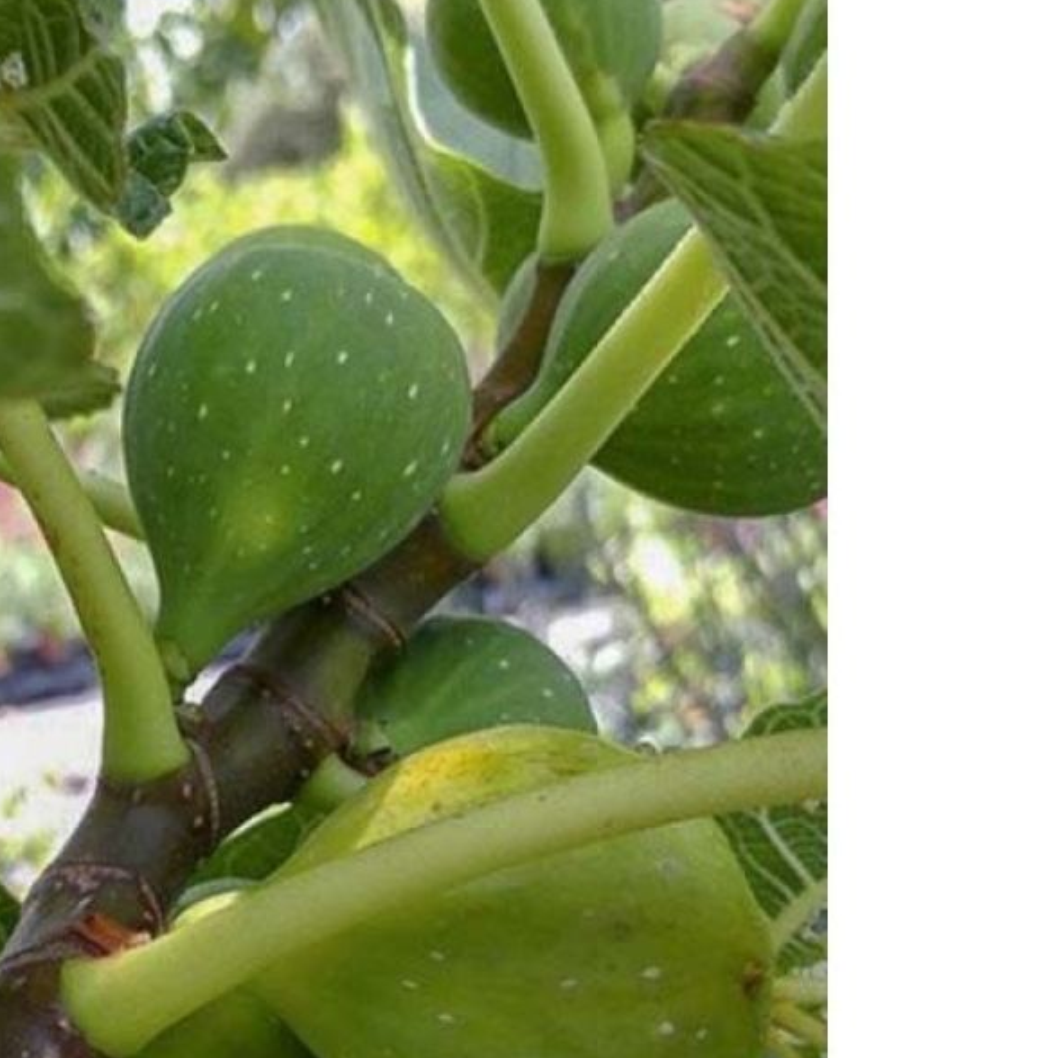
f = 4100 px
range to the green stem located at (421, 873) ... 421 mm
